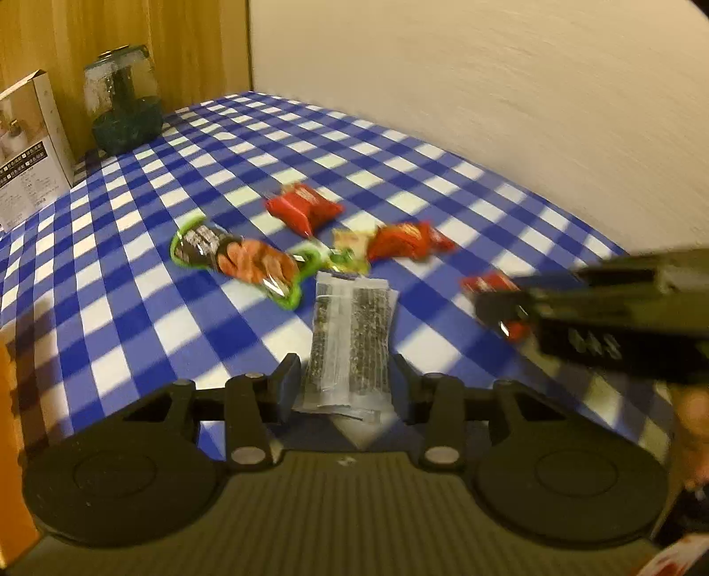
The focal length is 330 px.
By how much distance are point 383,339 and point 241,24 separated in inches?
26.61

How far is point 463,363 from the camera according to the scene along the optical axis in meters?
0.18

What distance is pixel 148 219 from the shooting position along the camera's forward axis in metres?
0.28

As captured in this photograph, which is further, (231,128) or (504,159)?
(231,128)

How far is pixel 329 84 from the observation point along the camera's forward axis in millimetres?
469

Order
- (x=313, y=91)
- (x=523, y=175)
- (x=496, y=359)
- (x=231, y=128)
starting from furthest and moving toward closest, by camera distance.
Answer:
(x=313, y=91) > (x=231, y=128) > (x=523, y=175) > (x=496, y=359)

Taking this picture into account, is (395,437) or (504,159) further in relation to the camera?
(504,159)

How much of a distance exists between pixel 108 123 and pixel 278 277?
415 mm

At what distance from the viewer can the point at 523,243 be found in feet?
0.85

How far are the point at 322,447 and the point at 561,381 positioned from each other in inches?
5.83

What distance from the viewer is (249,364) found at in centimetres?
17.9

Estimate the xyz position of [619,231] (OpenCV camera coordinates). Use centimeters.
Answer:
(29.6, -5.2, 26.1)

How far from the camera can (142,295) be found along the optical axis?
21.3 cm

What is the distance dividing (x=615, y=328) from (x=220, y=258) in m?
0.22

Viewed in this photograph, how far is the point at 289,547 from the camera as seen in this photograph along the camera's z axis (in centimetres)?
3.7

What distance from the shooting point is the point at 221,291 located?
0.22 meters

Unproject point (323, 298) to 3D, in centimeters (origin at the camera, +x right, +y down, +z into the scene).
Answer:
(-1.1, 0.9, 17.6)

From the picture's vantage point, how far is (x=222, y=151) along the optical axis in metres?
0.38

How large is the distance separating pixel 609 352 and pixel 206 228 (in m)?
0.26

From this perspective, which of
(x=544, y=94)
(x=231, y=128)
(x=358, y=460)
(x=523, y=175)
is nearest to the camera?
(x=358, y=460)

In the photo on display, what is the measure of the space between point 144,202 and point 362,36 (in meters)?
0.36

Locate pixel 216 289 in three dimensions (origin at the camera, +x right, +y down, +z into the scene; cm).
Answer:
(-8.9, 0.6, 21.9)

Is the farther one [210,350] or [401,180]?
[401,180]
